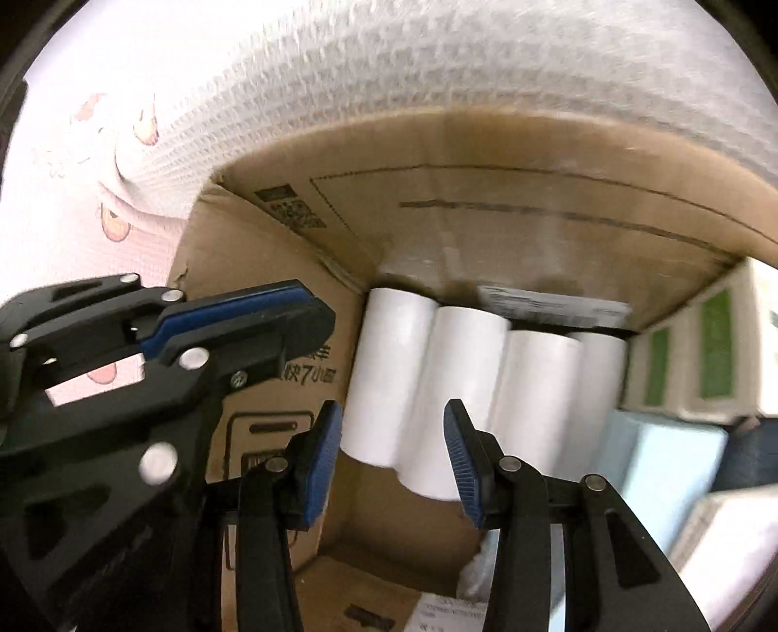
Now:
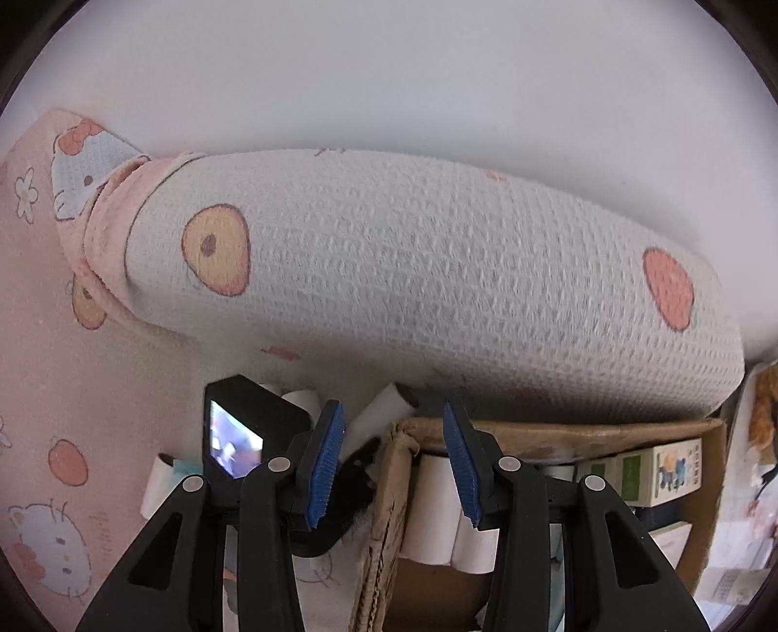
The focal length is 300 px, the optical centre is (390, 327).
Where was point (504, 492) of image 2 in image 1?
on the gripper
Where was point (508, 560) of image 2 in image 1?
on the gripper
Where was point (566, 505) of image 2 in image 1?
on the gripper
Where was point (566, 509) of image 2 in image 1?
on the gripper
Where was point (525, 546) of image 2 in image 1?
on the gripper
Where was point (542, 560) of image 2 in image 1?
on the gripper
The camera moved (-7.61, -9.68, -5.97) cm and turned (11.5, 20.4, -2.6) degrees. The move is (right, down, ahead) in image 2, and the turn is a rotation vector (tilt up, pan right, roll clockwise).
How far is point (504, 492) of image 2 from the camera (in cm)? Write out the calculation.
Same point in image 1: it moves with the camera, so can't triangulate
Depth ≈ 6.6 cm
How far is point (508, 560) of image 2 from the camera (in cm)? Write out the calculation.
Same point in image 1: it moves with the camera, so can't triangulate
Depth ≈ 4.3 cm
